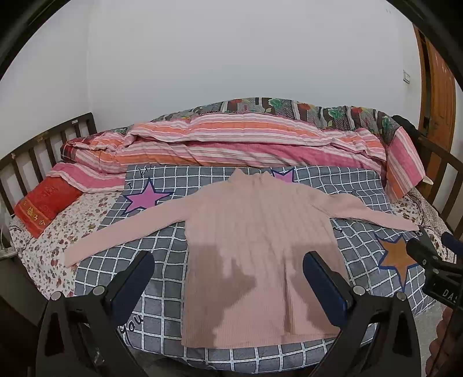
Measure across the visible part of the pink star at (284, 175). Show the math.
Real size: about 6.7 cm
Endpoints: (273, 176), (293, 175)
Size in pixels = sqrt((293 - 273)^2 + (176 - 175)^2) = 20 px
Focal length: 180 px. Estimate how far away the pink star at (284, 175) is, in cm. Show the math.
Depth = focal length * real size / size in pixels = 180 * 6.7 / 20 = 60.3 cm
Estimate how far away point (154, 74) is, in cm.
70.0
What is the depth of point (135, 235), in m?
0.395
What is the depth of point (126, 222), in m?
0.430
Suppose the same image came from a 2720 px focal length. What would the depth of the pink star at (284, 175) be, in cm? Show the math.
Depth = focal length * real size / size in pixels = 2720 * 6.7 / 20 = 911.2 cm
